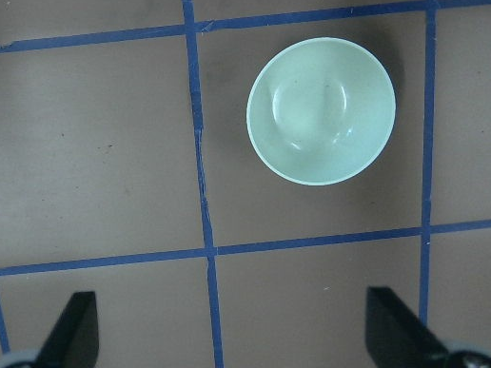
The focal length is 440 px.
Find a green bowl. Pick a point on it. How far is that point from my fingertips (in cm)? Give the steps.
Where the fingertips would meet: pixel (228, 299), depth ≈ 16.0 cm
Green bowl: pixel (322, 102), depth ≈ 45.2 cm
Ahead = object depth - fingertip depth = 45.2 - 16.0 = 29.2 cm
Right of the fingertips ≈ 11.7 cm
Down from the fingertips ≈ -9.6 cm
Straight-line distance = √(ahead² + right² + down²) = √(29.2² + 11.7² + (-9.6)²) = 32.9 cm
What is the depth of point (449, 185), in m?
0.479
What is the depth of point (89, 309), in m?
0.136
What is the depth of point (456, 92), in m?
0.456
